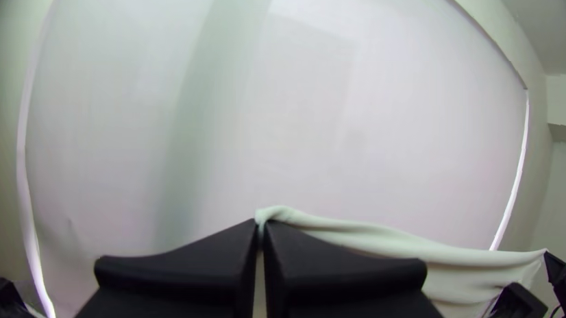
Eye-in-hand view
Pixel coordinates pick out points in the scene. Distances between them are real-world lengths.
Q1. Based on this photo, what's the distance between point (394, 196) and point (443, 201)?
A1. 21.5 centimeters

Q2. distance from point (274, 141) to point (183, 70)?
A2. 22.5 centimeters

Q3. How far are point (368, 196) and point (130, 204) from each other?
A3. 52.3 centimeters

Q4. How far does point (274, 141) lie from the point of view of this shot?
A4. 45.1 centimeters

Q5. Looking at this photo, is point (394, 196) farther from the camera than point (183, 70)?
A5. yes

Q6. Distance of point (130, 204) from the lens?
A6. 41.4 centimeters

